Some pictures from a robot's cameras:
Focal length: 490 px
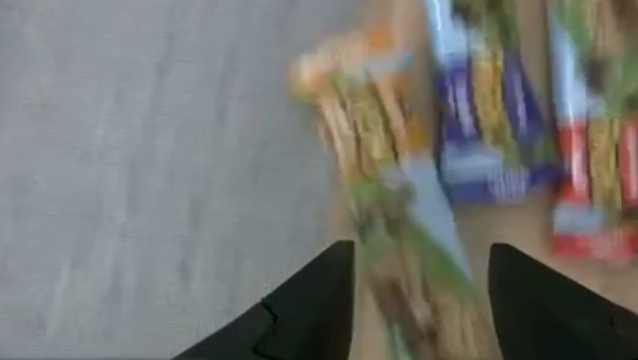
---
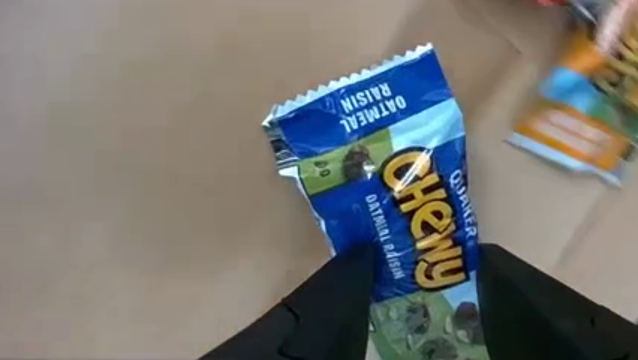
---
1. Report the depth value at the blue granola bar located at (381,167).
9.6 cm.
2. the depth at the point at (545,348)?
6.7 cm.
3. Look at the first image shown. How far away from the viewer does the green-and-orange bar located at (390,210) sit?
16.4 cm.
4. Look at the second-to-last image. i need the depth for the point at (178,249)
16.9 cm.
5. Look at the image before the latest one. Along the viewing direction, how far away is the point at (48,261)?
16.9 cm.
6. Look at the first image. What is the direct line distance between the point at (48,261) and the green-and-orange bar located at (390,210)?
11.2 cm.
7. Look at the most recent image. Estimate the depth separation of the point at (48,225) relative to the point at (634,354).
3.9 cm.
